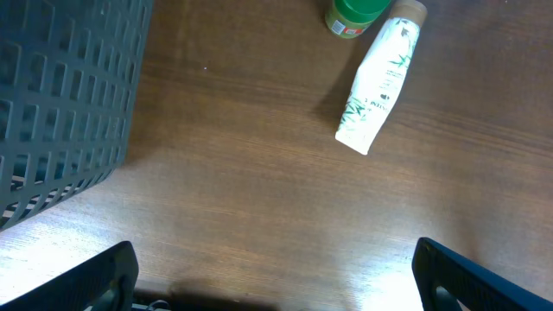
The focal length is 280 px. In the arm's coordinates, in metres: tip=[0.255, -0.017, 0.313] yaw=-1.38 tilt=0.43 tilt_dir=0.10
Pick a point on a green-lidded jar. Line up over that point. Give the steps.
Green-lidded jar: pixel (352, 14)
Where the gripper would land: (267, 173)
Gap right in the image ≈ 0.102 m
Gap up in the image ≈ 0.204 m
Image right, in the arm's axes = (cos(yaw), sin(yaw)) = (cos(-1.38), sin(-1.38)) = (0.190, -0.982)
Image up, in the arm's axes = (-sin(yaw), cos(yaw)) = (0.982, 0.190)
Move = gap right * image right + gap up * image up = 0.102 * (0.190, -0.982) + 0.204 * (0.982, 0.190) = (0.220, -0.061) m
Target = tip + move = (0.255, -0.017) + (0.220, -0.061) = (0.475, -0.078) m
Distance to move = sqrt(0.220^2 + (-0.061)^2) = 0.228 m
Already lined up (within 0.02 m)? 0.228 >= 0.02, so no
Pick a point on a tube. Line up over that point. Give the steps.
Tube: pixel (381, 74)
Where the gripper would land: (267, 173)
Gap right in the image ≈ 0.157 m
Gap up in the image ≈ 0.142 m
Image right, in the arm's axes = (cos(yaw), sin(yaw)) = (cos(-1.38), sin(-1.38)) = (0.190, -0.982)
Image up, in the arm's axes = (-sin(yaw), cos(yaw)) = (0.982, 0.190)
Move = gap right * image right + gap up * image up = 0.157 * (0.190, -0.982) + 0.142 * (0.982, 0.190) = (0.169, -0.127) m
Target = tip + move = (0.255, -0.017) + (0.169, -0.127) = (0.424, -0.144) m
Distance to move = sqrt(0.169^2 + (-0.127)^2) = 0.211 m
Already lined up (within 0.02 m)? 0.211 >= 0.02, so no
